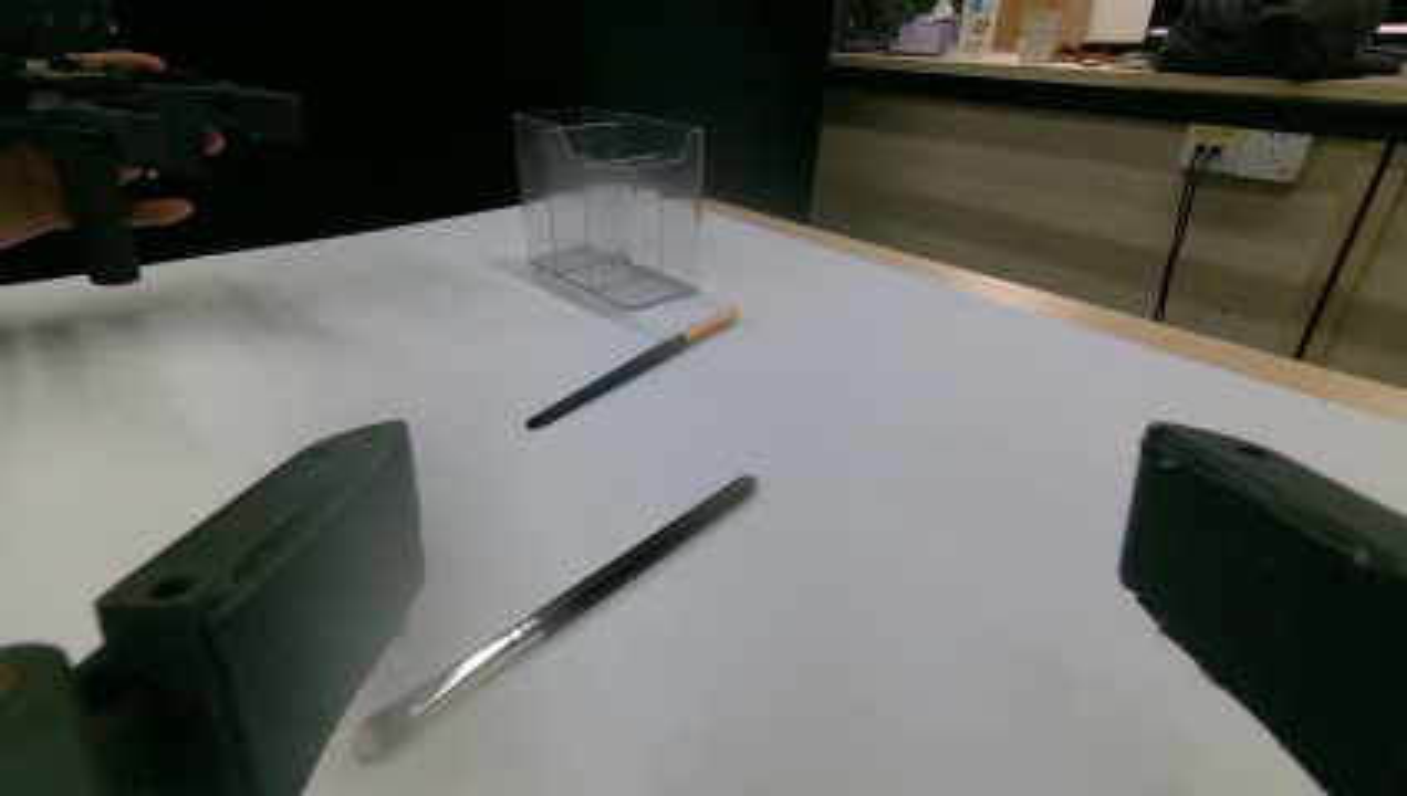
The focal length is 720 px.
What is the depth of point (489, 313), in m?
0.436
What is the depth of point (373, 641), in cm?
7.8
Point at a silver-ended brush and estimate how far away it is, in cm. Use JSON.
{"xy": [569, 605], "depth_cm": 22.1}
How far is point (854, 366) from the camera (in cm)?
37.6
